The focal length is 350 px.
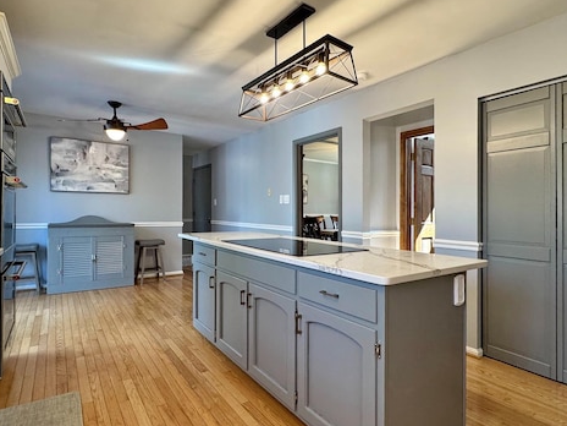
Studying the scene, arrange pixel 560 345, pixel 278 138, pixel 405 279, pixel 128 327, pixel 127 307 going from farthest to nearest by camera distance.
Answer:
pixel 278 138 → pixel 127 307 → pixel 128 327 → pixel 560 345 → pixel 405 279

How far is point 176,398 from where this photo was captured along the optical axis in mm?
2067

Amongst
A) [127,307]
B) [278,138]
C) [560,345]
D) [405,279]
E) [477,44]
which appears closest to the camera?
[405,279]

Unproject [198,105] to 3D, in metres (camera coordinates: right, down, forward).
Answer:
(-1.05, -1.30, 4.36)

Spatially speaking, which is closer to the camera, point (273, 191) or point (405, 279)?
point (405, 279)

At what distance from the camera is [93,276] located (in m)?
4.87

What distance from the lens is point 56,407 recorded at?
1.95 meters

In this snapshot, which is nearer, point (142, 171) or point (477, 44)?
point (477, 44)

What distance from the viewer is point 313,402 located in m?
1.68

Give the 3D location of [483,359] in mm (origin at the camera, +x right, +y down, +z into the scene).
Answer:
(1573, 1156, 2711)

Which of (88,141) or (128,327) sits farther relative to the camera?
(88,141)

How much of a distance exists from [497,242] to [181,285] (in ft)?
13.7

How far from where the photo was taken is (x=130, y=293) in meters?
4.73

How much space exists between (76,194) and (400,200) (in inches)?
182

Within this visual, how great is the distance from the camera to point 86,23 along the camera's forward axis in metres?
2.48

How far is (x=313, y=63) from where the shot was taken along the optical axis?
87.3 inches

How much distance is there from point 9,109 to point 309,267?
233cm

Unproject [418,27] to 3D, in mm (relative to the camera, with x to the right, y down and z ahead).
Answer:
(943, -1288, 2528)

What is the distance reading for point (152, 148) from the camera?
5882 millimetres

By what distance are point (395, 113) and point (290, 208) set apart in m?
1.93

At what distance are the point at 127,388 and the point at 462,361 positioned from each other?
1979mm

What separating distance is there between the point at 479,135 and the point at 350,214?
1510mm

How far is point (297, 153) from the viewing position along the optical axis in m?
4.79
